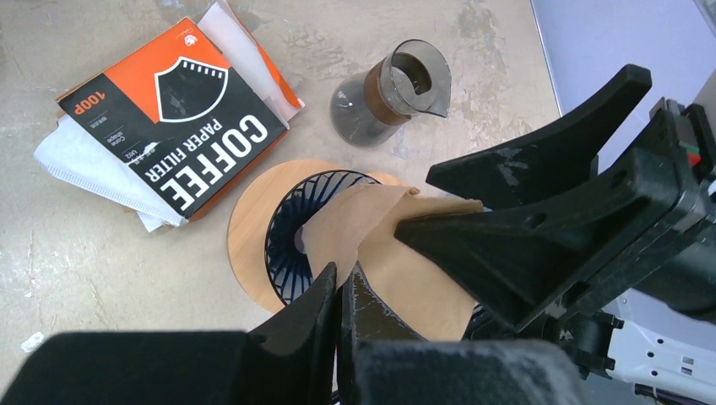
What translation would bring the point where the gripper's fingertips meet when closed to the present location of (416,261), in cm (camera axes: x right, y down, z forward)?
(3.6, 0.6, 4.4)

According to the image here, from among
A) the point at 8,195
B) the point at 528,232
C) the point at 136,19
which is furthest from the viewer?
the point at 136,19

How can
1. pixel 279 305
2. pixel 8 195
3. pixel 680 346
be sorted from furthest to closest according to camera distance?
1. pixel 680 346
2. pixel 8 195
3. pixel 279 305

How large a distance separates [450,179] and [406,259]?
7.9 centimetres

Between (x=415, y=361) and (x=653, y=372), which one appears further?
(x=653, y=372)

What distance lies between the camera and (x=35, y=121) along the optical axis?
31.2 cm

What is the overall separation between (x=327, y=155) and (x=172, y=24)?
20.7 cm

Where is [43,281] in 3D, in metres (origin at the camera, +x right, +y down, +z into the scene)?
(-0.276, 0.065, 0.309)

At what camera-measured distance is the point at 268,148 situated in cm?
35.4

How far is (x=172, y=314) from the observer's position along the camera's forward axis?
353 mm

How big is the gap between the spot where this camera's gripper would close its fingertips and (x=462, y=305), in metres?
0.079

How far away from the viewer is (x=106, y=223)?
33.2cm

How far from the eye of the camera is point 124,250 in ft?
1.105

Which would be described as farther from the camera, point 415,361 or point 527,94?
point 527,94

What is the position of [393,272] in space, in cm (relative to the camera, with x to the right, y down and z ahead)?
(1.5, 3.4, 18.1)

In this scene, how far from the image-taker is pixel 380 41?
1.568ft

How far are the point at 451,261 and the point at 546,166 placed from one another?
8.8 cm

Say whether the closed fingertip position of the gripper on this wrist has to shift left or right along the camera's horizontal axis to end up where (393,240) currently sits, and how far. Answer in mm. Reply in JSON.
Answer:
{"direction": "right", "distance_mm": 23}

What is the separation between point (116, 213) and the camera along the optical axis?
0.336 meters

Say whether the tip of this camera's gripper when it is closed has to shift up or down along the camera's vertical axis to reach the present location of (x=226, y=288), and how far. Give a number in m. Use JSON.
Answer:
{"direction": "down", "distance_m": 0.063}

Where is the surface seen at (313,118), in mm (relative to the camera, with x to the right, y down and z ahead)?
(-59, -103, 429)

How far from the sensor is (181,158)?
0.315 meters

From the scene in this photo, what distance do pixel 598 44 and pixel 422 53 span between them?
43.7 cm

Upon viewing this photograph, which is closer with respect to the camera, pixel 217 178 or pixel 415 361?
pixel 415 361

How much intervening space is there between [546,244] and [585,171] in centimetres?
8.4

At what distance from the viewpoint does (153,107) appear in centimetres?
30.7

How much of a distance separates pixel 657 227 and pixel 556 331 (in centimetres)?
40.4
